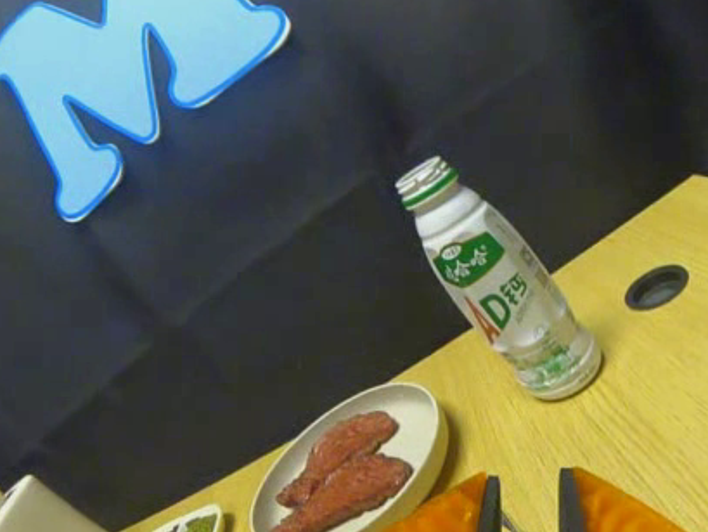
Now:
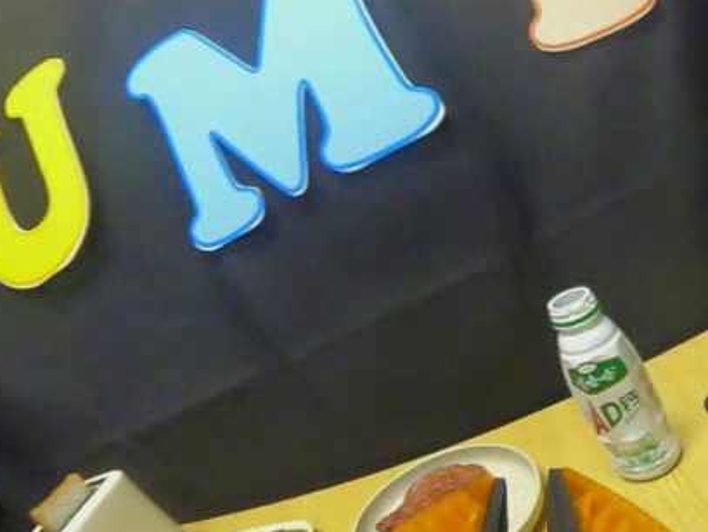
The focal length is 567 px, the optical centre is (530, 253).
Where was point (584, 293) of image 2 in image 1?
[434, 161]
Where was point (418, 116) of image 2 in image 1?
[263, 36]
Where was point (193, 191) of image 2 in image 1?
[54, 162]
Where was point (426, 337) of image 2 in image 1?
[310, 278]
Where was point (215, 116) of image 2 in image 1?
[67, 80]
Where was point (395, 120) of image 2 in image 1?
[241, 43]
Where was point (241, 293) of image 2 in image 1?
[116, 262]
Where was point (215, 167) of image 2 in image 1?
[72, 131]
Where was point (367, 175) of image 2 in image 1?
[220, 107]
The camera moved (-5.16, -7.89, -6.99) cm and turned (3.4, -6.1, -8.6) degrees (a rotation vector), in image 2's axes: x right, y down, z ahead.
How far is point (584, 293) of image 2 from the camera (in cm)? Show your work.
Match in image 1: (434, 161)
Lens distortion: too large to triangulate
Estimated depth ~ 40.9 cm
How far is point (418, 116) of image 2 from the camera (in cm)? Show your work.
Match in image 1: (263, 36)
Lens distortion: too large to triangulate
Estimated depth ~ 60.1 cm
